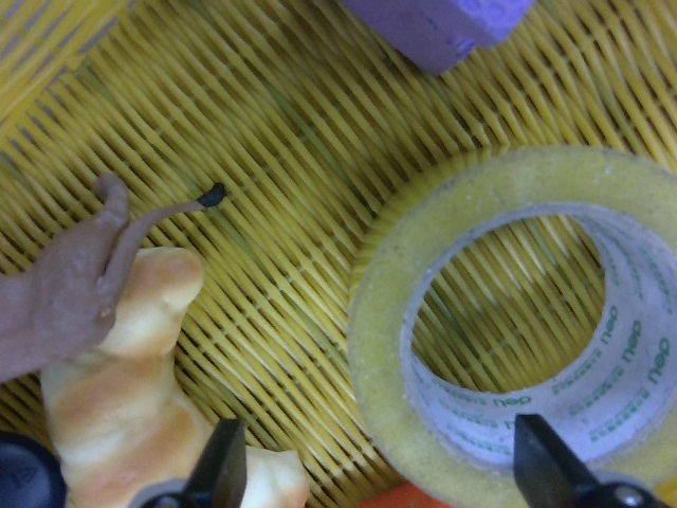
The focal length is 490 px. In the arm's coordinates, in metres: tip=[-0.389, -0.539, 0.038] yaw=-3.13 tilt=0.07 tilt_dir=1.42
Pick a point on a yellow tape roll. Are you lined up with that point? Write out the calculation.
Yellow tape roll: at (445, 433)
Spot straight below the gripper: (377, 434)
Gap right in the image ≈ 0.019 m
Gap up in the image ≈ 0.009 m
Image right, in the arm's axes = (cos(yaw), sin(yaw)) = (cos(-3.13), sin(-3.13)) = (-1.000, -0.012)
Image up, in the arm's axes = (-sin(yaw), cos(yaw)) = (0.012, -1.000)
Move = gap right * image right + gap up * image up = 0.019 * (-1.000, -0.012) + 0.009 * (0.012, -1.000) = (-0.019, -0.009) m
Goal = tip + move = (-0.389, -0.539) + (-0.019, -0.009) = (-0.408, -0.548) m
Distance to move = sqrt((-0.019)^2 + (-0.009)^2) = 0.021 m
Lined up (within 0.02 m)? 0.021 >= 0.02, so no
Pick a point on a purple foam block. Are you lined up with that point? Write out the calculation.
Purple foam block: at (436, 32)
Spot straight below the gripper: (377, 434)
Gap right in the image ≈ 0.013 m
Gap up in the image ≈ 0.120 m
Image right, in the arm's axes = (cos(yaw), sin(yaw)) = (cos(-3.13), sin(-3.13)) = (-1.000, -0.012)
Image up, in the arm's axes = (-sin(yaw), cos(yaw)) = (0.012, -1.000)
Move = gap right * image right + gap up * image up = 0.013 * (-1.000, -0.012) + 0.120 * (0.012, -1.000) = (-0.012, -0.120) m
Goal = tip + move = (-0.389, -0.539) + (-0.012, -0.120) = (-0.401, -0.659) m
Distance to move = sqrt((-0.012)^2 + (-0.120)^2) = 0.121 m
Lined up (within 0.02 m)? 0.121 >= 0.02, so no
